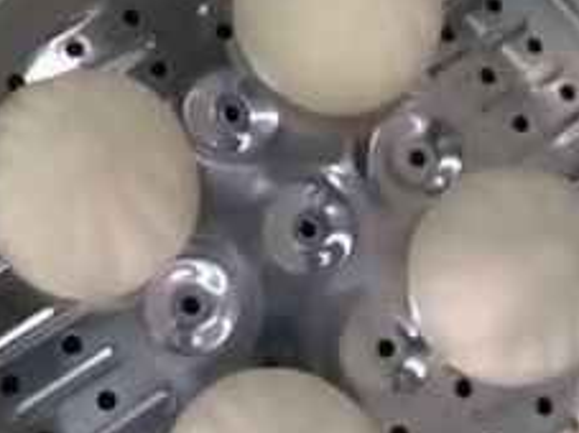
Point [452, 357] sits 28.8 centimeters from the camera.
Seen from the camera, point [360, 100] lies at a depth of 30.1 centimeters.
The distance separating point [360, 100] and point [465, 253] is roughly 6.6 centimeters.
The camera sees point [187, 345] at a depth of 29.0 centimeters.
